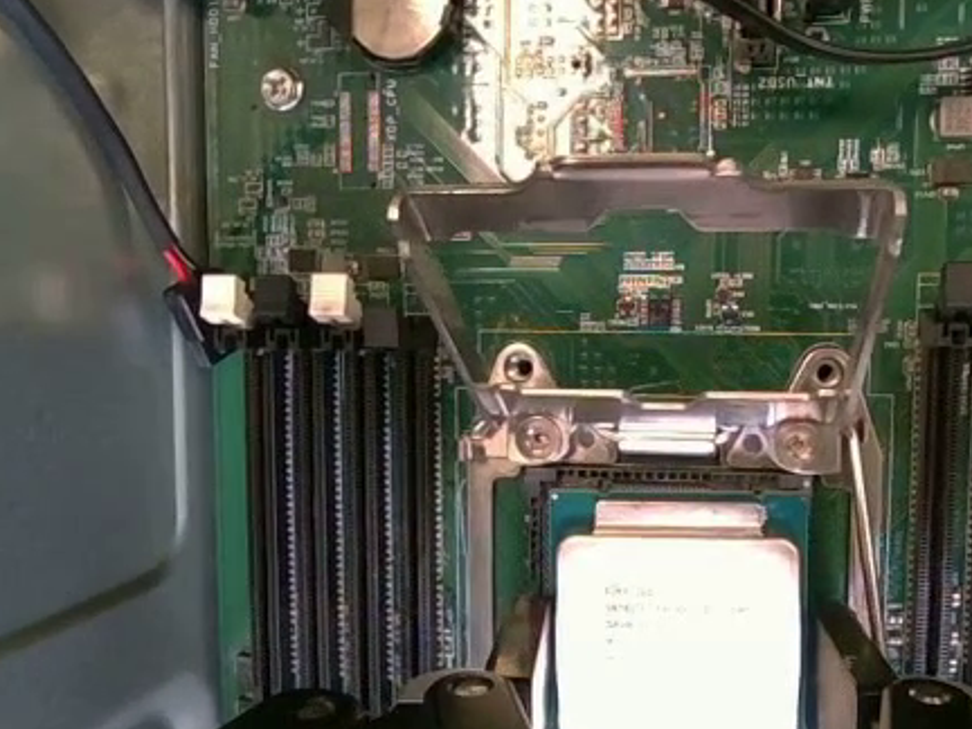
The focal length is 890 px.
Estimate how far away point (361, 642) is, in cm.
17.4
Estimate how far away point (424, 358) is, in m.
0.17
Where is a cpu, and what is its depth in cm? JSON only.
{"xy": [678, 662], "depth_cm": 15.0}
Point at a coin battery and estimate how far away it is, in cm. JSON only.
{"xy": [397, 3], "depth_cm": 16.0}
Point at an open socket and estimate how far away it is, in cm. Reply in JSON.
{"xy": [662, 469], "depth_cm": 16.0}
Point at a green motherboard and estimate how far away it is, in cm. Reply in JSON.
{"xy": [563, 52], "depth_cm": 16.2}
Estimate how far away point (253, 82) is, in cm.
17.0
